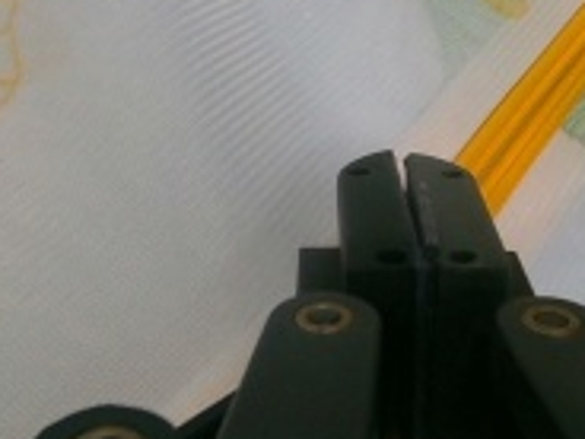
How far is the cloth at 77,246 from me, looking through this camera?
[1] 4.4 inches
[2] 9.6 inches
[1] 4.4 inches
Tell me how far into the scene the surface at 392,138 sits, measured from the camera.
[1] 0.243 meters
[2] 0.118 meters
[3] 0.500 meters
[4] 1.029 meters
[2] 0.118 meters
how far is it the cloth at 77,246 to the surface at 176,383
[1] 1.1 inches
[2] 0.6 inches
[1] 1.1 inches
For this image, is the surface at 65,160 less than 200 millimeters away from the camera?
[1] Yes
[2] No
[1] Yes
